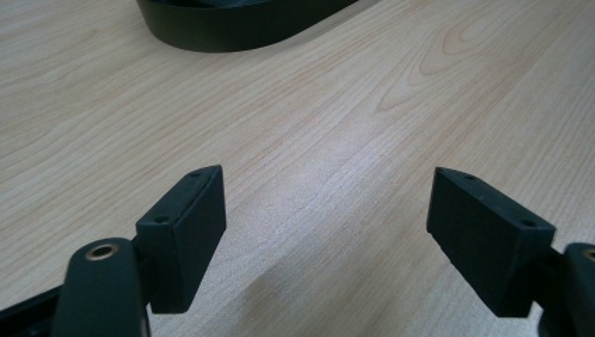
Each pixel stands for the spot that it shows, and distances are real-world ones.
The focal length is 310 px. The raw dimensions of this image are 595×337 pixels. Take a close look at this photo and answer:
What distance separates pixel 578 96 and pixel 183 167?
225 mm

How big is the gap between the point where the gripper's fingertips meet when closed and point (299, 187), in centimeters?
3.2

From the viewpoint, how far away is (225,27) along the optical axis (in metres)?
0.201

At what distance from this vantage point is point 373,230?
5.10 inches

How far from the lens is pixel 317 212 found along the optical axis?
13.6 cm

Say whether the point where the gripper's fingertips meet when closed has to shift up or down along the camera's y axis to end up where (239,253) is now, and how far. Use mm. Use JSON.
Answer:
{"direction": "down", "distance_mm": 28}

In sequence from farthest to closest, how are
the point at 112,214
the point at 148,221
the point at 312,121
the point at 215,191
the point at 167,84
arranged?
the point at 167,84, the point at 312,121, the point at 112,214, the point at 215,191, the point at 148,221

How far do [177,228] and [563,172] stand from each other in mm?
172

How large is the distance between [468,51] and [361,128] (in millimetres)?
107

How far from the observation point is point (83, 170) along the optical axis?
156 millimetres

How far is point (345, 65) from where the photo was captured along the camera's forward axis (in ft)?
0.661

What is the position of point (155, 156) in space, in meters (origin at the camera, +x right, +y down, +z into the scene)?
(-0.075, -0.006, 0.160)

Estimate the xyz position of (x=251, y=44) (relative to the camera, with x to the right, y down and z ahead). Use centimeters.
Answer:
(-3.2, -8.8, 21.4)

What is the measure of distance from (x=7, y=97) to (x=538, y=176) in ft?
1.010

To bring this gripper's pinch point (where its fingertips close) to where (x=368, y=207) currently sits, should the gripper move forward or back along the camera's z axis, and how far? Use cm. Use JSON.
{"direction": "forward", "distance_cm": 2.3}

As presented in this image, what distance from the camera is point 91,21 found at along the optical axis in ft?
0.824

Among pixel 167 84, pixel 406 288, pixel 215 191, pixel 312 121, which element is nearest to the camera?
pixel 215 191

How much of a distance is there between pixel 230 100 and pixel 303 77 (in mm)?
49

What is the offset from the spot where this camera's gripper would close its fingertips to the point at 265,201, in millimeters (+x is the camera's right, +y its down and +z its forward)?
(-24, 8, 27)

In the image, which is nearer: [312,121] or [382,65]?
[312,121]

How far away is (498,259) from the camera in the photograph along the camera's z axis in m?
0.069

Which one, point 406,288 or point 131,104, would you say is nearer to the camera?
point 406,288

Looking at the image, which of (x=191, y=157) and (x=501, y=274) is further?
(x=191, y=157)

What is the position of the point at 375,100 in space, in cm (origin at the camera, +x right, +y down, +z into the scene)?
(4.6, -4.0, 18.0)

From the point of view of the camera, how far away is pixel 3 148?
0.548 ft

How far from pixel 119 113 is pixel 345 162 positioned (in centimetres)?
13.7

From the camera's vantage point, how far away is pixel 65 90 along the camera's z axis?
197 millimetres
